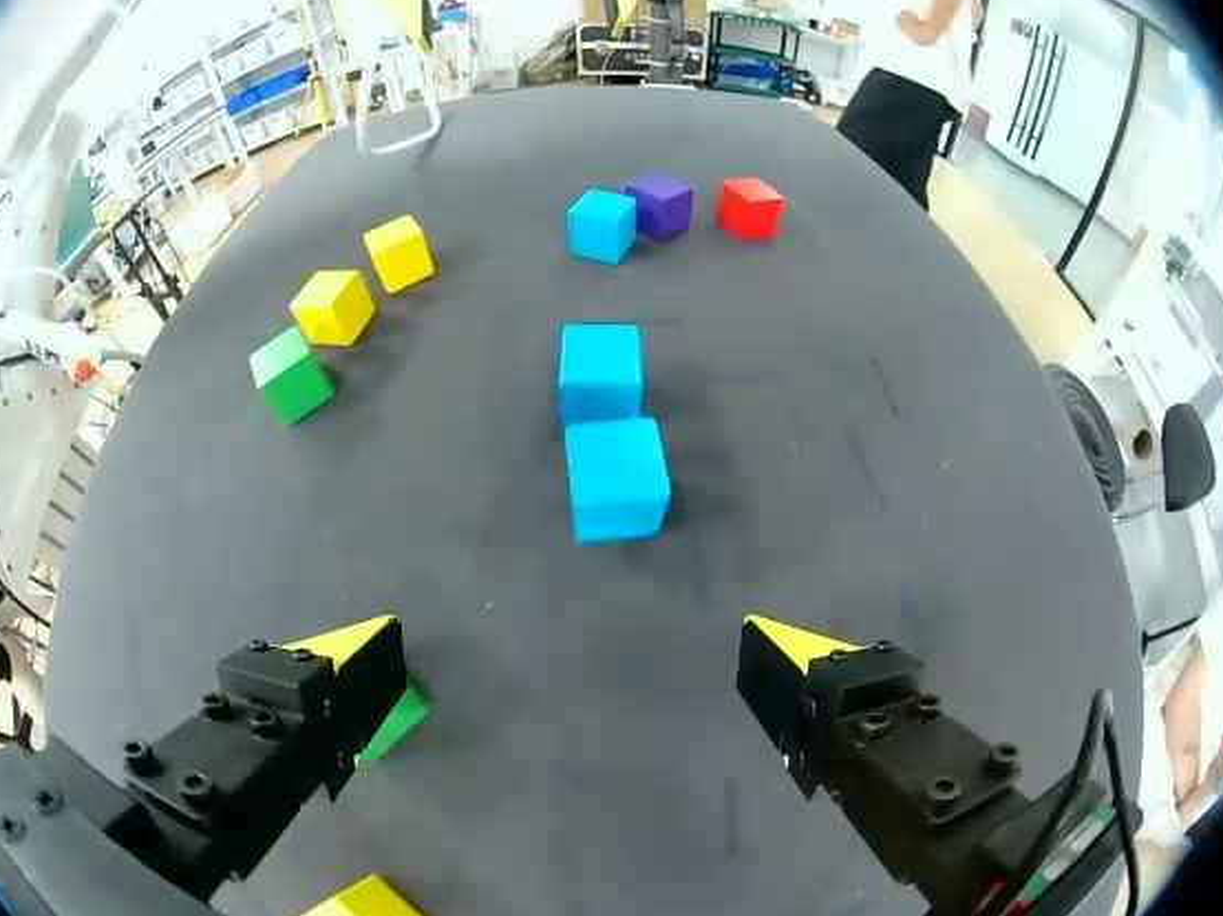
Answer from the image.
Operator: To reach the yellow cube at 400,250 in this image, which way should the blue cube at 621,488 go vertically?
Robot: up
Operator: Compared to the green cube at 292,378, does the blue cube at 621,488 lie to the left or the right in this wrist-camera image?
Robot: right
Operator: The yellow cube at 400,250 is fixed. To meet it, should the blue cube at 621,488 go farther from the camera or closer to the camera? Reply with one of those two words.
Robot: farther
